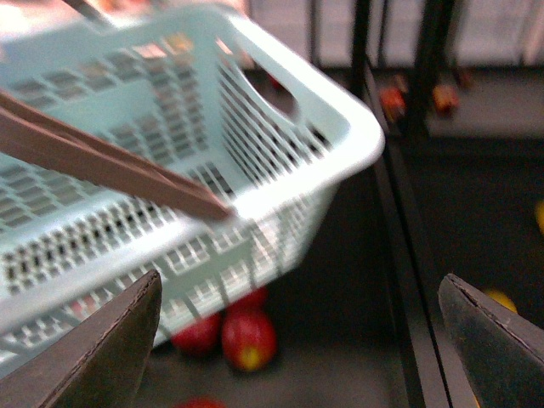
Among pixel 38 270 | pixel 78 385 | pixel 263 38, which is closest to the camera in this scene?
pixel 78 385

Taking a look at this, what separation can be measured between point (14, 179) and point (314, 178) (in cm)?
34.8

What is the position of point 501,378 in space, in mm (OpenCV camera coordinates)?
(52, 39, 77)

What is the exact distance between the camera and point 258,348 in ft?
1.484

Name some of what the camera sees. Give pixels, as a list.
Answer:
- yellow blob (501, 299)

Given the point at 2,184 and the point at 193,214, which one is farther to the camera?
the point at 2,184

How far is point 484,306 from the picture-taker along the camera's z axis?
8.3 centimetres

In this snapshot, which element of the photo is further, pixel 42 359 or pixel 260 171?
pixel 260 171

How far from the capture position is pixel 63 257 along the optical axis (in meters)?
0.398

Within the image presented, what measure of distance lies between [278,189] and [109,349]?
0.139m

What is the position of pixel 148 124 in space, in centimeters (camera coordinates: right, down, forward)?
(-15.2, -10.3, 41.5)

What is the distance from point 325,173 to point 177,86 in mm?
277

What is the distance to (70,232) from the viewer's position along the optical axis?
420mm

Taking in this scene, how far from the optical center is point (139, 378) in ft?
0.288

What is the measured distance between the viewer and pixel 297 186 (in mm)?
200

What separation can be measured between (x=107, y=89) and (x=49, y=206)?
16.3 cm

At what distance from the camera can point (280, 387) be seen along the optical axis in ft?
1.462

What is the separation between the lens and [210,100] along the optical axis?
1.409 ft
